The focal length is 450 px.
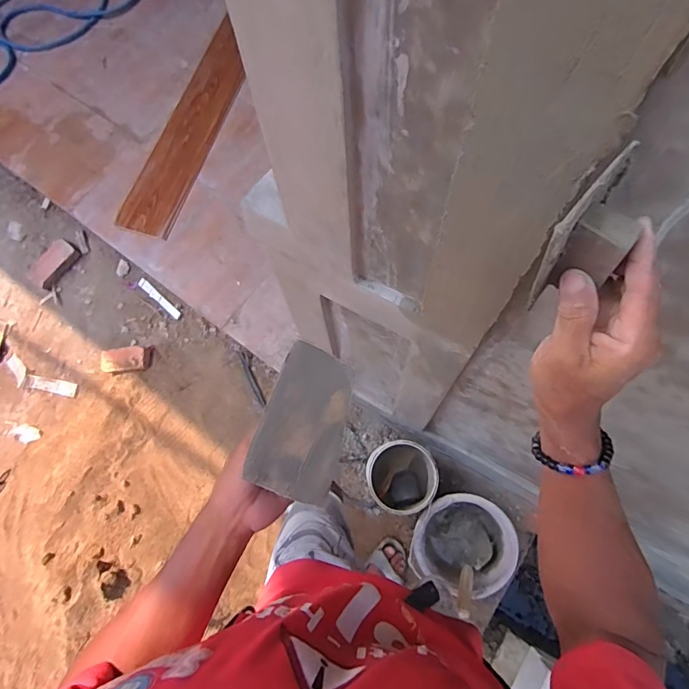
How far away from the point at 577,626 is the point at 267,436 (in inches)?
12.23

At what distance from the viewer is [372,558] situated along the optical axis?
1228 mm

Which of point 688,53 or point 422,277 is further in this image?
point 422,277

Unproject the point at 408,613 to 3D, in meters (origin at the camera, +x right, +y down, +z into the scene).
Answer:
(0.063, 0.267, 0.449)

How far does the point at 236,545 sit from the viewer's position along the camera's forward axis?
42.6 centimetres

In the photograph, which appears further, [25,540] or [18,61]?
[18,61]

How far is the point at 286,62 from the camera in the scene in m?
0.363

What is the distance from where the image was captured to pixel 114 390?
1.409 meters

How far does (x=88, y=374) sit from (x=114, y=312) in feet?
0.728

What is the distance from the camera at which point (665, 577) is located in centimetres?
109.7

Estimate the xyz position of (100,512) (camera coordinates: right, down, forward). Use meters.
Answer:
(-0.640, 0.442, 1.190)

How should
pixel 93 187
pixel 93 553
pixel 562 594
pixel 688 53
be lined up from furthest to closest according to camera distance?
pixel 93 187 → pixel 93 553 → pixel 562 594 → pixel 688 53

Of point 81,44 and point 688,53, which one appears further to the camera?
point 81,44

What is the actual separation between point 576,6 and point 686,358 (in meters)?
0.351

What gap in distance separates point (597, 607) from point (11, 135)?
215.8 cm

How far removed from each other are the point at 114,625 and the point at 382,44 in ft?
1.754

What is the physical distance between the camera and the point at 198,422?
137.9cm

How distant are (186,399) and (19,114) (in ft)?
4.186

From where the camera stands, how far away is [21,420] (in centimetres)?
148.4

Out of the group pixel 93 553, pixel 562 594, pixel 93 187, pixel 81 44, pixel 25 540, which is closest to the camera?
pixel 562 594

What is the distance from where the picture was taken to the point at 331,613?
374mm

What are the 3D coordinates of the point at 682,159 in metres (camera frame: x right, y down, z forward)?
(0.209, -0.115, 0.280)

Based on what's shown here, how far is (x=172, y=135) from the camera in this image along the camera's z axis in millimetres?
1670
